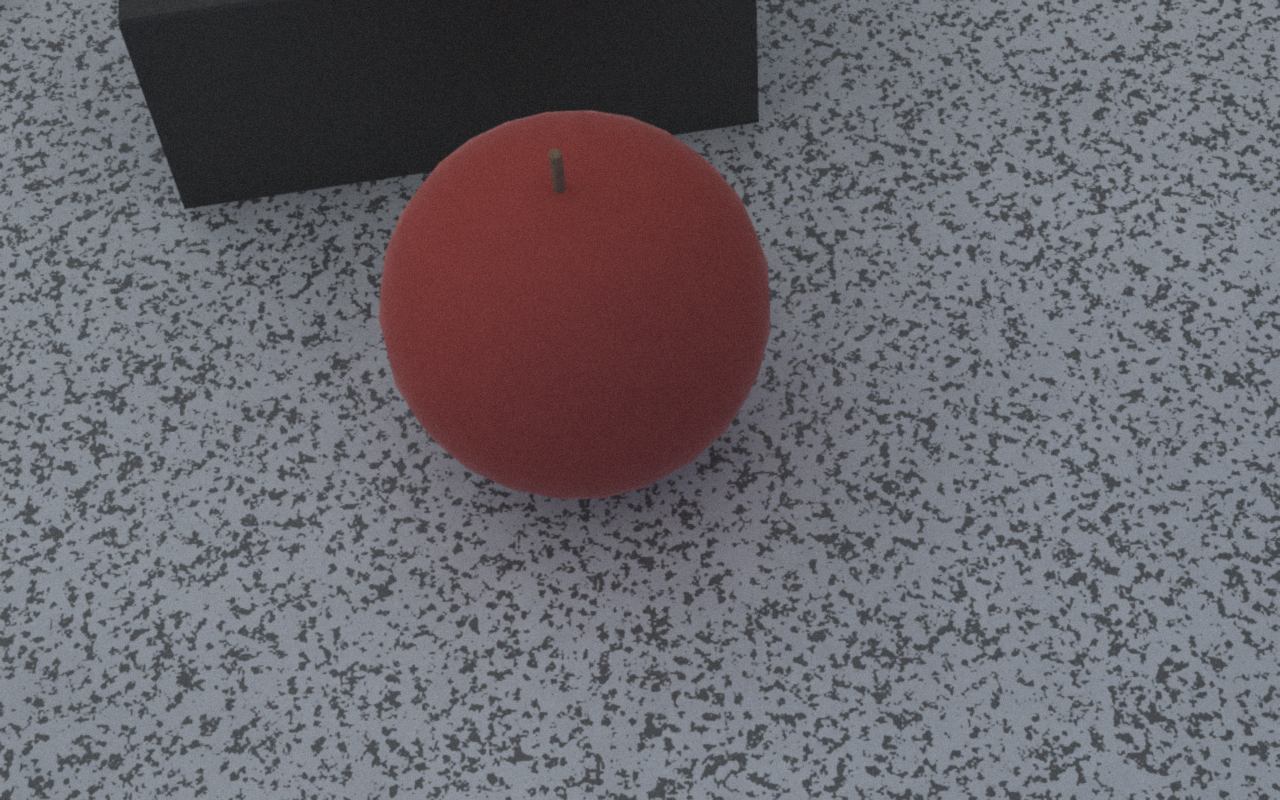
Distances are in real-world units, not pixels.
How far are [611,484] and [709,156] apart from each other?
0.376ft

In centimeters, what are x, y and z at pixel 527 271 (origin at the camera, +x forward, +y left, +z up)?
(40.8, 2.1, 2.4)

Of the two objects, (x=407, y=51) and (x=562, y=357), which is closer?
(x=562, y=357)

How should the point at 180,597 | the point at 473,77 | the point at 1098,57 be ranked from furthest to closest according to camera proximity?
the point at 1098,57
the point at 473,77
the point at 180,597

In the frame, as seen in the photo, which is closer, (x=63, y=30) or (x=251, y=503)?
(x=251, y=503)

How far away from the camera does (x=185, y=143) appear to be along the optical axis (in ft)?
1.628

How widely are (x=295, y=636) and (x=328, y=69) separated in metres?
0.128

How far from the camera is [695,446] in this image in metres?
0.432

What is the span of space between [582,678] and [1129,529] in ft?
0.386

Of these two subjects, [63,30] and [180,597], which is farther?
[63,30]

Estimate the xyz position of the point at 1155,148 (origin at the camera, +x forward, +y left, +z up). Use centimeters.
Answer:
(50.9, -12.1, 5.9)

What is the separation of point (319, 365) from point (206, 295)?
0.035m

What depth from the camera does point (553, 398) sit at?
41.1cm

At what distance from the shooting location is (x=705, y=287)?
1.364ft

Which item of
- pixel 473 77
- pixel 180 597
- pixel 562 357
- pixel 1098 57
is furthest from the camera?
pixel 1098 57

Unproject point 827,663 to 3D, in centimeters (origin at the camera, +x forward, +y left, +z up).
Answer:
(43.7, -3.8, -5.3)

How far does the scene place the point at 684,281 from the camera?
0.413 meters

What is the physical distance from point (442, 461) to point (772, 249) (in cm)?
9.2

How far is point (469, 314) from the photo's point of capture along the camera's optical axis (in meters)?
0.412

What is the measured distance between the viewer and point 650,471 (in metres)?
0.430

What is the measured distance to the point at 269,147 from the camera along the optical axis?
50.1 cm

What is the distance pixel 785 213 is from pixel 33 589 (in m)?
0.188

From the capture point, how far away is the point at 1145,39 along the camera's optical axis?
0.529 metres
